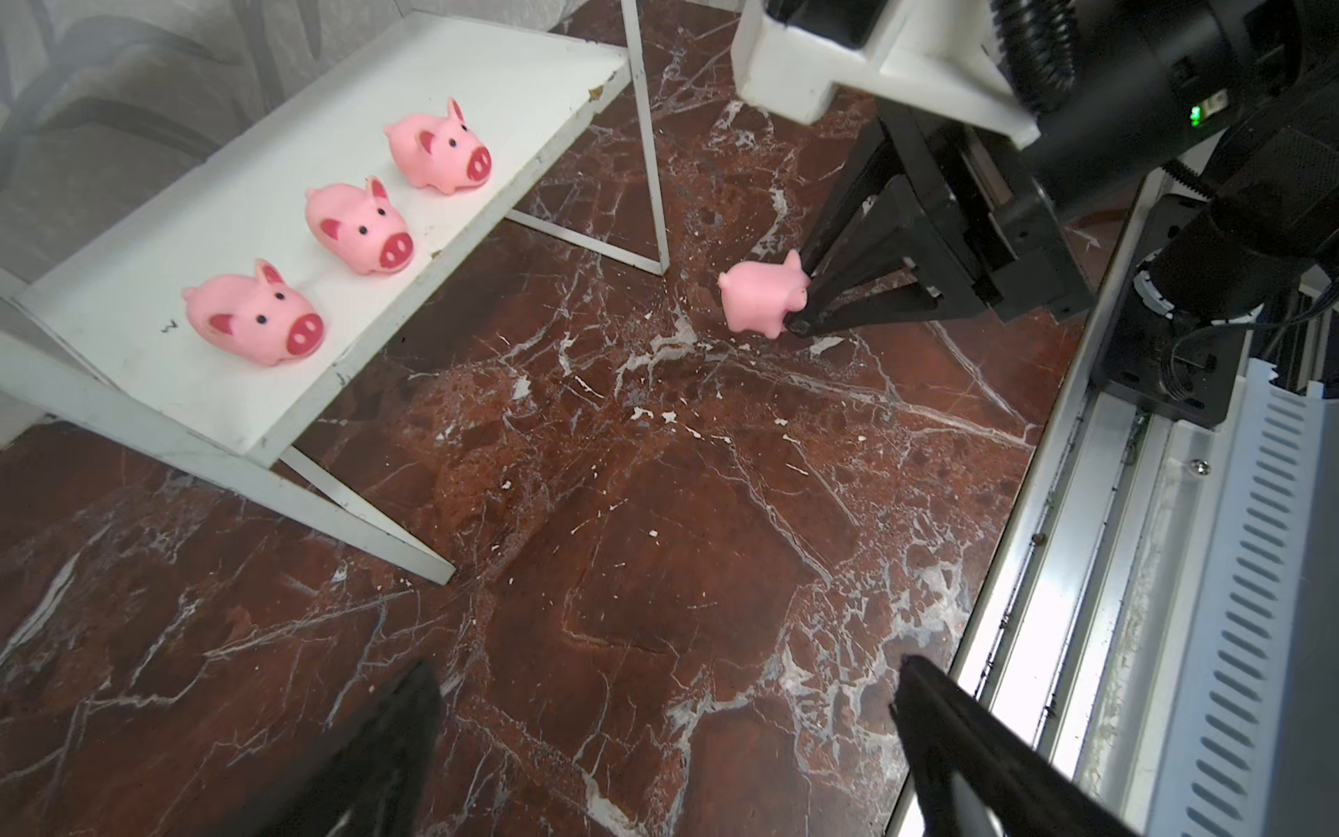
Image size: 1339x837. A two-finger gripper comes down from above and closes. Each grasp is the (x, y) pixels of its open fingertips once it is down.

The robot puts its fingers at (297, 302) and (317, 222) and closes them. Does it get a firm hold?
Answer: No

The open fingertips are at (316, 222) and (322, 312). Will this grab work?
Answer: No

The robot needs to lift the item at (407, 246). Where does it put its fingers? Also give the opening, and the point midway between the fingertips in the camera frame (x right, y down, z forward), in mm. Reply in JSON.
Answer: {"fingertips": [[350, 299], [394, 196]], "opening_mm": 62, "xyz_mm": [-134, -73, 214]}

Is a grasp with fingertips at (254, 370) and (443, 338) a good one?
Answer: No

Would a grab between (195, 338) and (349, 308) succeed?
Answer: Yes

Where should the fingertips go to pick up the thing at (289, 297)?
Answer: [[248, 412], [287, 269]]

